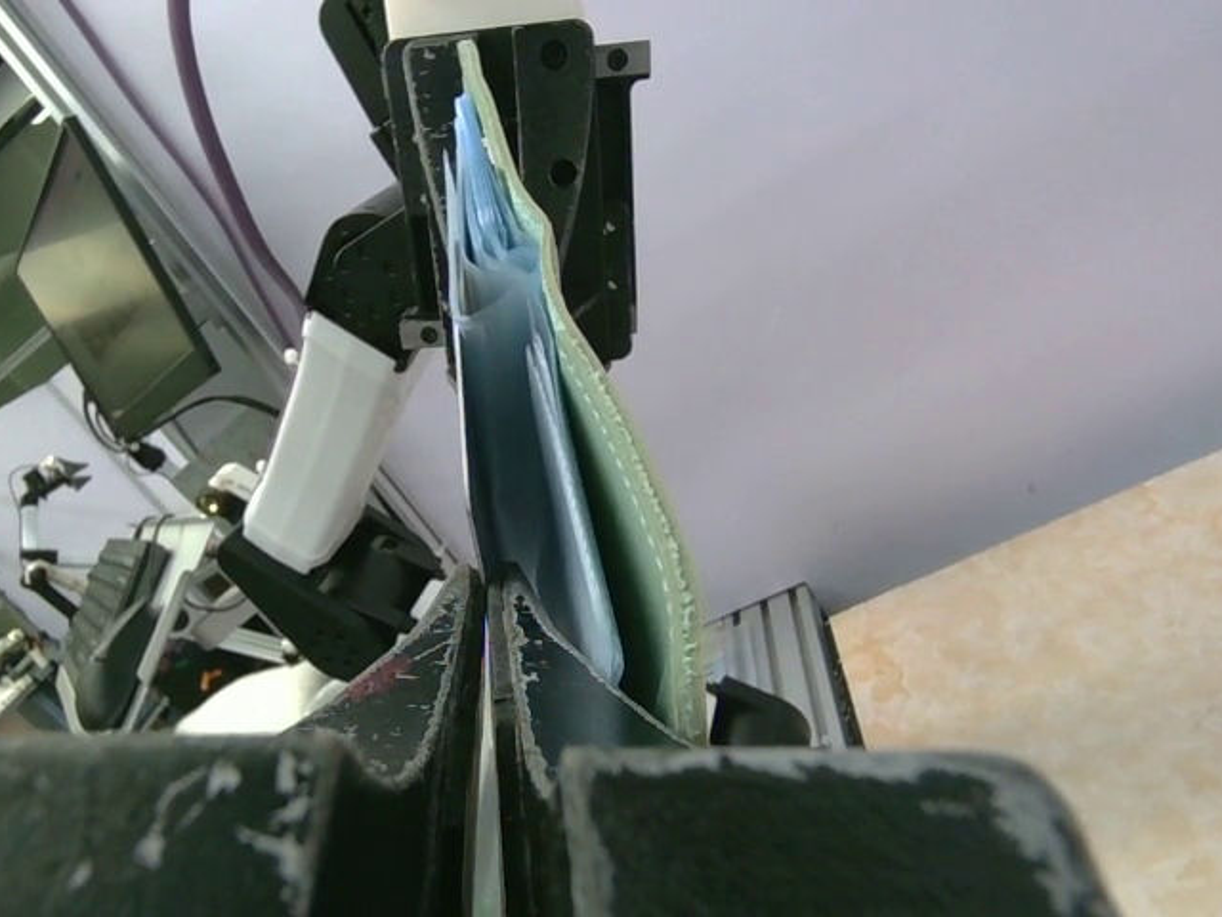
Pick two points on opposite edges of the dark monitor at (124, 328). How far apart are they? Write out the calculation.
Real size ≈ 19.9 cm
Edge pixels: (44, 190), (170, 408)
Apparent size = √((170 − 44)² + (408 − 190)²) = 252 px
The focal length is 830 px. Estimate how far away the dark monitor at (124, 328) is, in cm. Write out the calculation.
Depth = focal length × real size ÷ apparent size = 830 × 19.9 ÷ 252 = 65.5 cm
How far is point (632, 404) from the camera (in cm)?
74.6
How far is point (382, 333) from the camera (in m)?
0.39
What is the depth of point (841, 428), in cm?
72.1
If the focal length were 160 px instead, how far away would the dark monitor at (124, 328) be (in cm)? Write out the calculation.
Depth = focal length × real size ÷ apparent size = 160 × 19.9 ÷ 252 = 12.6 cm
